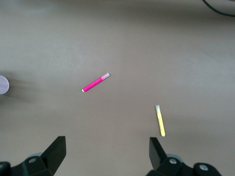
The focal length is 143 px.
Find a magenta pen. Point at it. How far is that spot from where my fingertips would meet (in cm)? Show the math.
Where the fingertips would meet: at (109, 140), depth: about 16.4 cm
Magenta pen: at (95, 83), depth: about 60.0 cm
Ahead = object depth - fingertip depth = 60.0 - 16.4 = 43.6 cm
Right of the fingertips: about -8.5 cm
Down from the fingertips: about -8.2 cm
Straight-line distance = sqrt(ahead^2 + right^2 + down^2) = sqrt(43.6^2 + (-8.5)^2 + (-8.2)^2) = 45.2 cm
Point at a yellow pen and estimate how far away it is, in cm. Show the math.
Position in the image: (160, 120)
Opposite edges: (157, 105), (163, 136)
Size in pixels = sqrt((163 - 157)^2 + (136 - 105)^2) = 32 px
Real size: about 13.5 cm
Depth = focal length * real size / size in pixels = 143 * 13.5 / 32 = 60.3 cm
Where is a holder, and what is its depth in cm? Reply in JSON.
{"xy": [3, 85], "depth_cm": 60.5}
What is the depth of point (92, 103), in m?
0.610
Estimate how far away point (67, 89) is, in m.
0.612
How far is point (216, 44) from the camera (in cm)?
57.5
